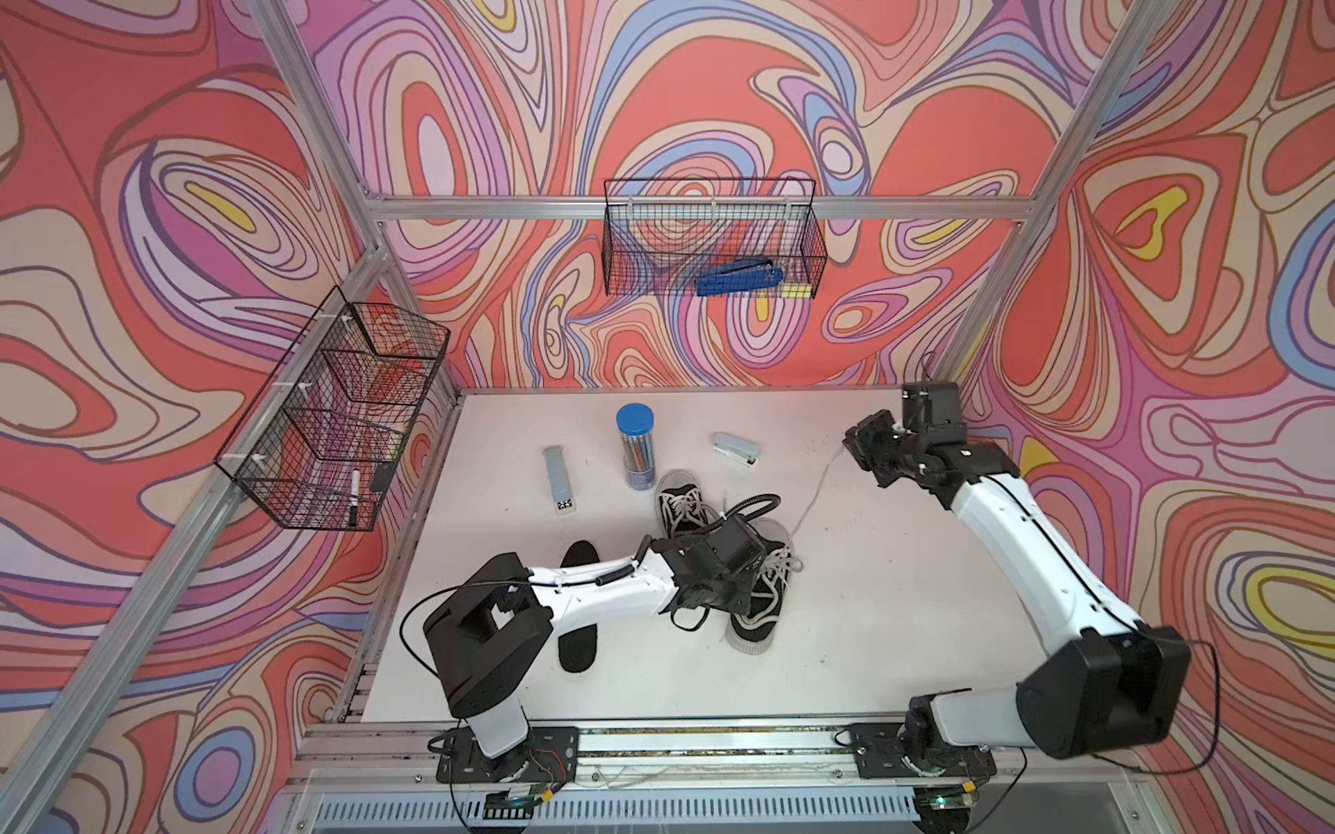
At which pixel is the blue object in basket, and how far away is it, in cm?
(763, 274), 88.2 cm
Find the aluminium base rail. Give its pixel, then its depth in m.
(683, 773), 0.740 m
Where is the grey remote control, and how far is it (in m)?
(561, 486), 0.976 m
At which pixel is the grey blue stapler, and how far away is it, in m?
(742, 452), 1.064 m
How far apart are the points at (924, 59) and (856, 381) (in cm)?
65.7
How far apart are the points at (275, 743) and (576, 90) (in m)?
1.057
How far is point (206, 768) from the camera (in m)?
0.603
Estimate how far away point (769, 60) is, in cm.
77.2
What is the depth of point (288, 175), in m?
0.749
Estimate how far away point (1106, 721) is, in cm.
41.6
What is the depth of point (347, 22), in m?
0.720
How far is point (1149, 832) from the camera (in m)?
0.694
